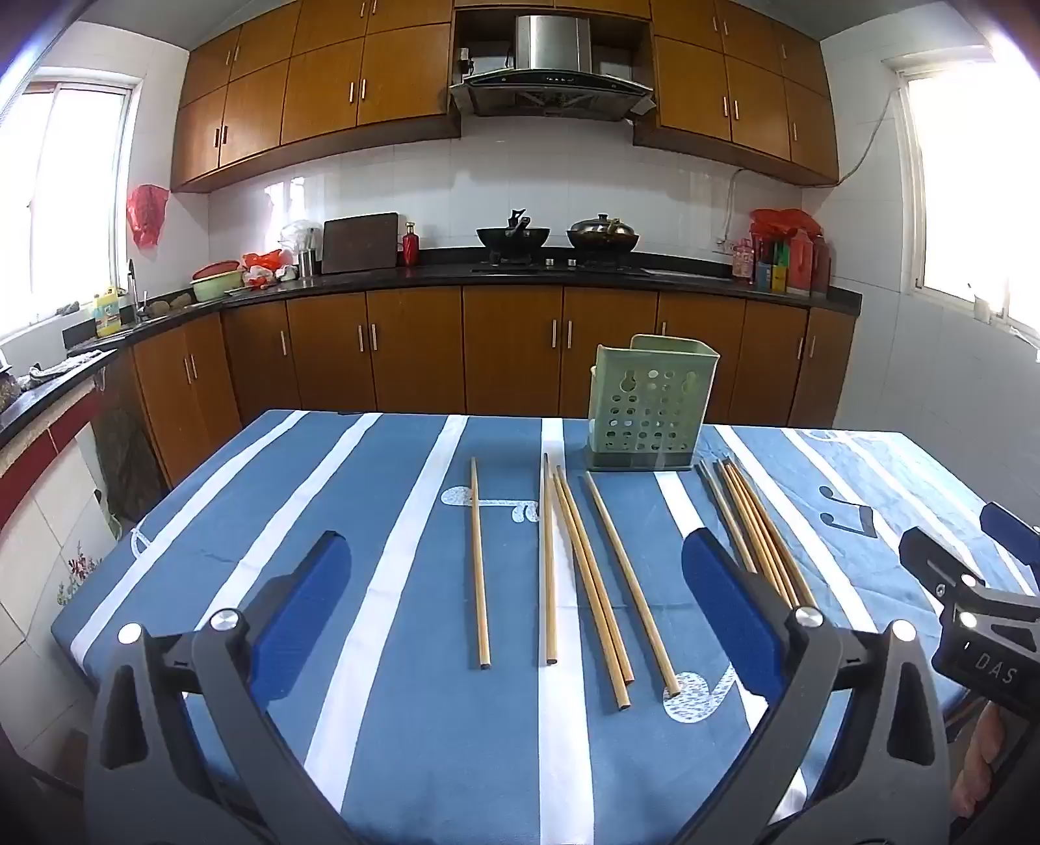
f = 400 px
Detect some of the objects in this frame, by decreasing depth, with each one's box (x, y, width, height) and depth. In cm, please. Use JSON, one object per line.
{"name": "dark cutting board", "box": [322, 213, 77, 62], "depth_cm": 181.6}
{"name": "red bottle", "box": [402, 222, 17, 44], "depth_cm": 181.2}
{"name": "red plastic bag", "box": [242, 248, 41, 24], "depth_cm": 177.9}
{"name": "red plastic bag", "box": [750, 209, 72, 29], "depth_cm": 168.6}
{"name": "pink plastic bottle", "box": [786, 229, 27, 67], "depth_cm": 156.5}
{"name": "black wok", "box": [477, 209, 73, 53], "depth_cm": 153.8}
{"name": "green plastic utensil holder", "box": [587, 335, 132, 136], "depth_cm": 41.7}
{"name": "wooden chopstick", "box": [718, 463, 74, 144], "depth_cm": 37.1}
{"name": "wooden chopstick", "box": [731, 460, 87, 147], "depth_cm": 26.5}
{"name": "wooden chopstick", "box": [552, 473, 78, 237], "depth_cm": 22.7}
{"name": "wooden chopstick", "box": [584, 471, 97, 226], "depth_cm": 20.1}

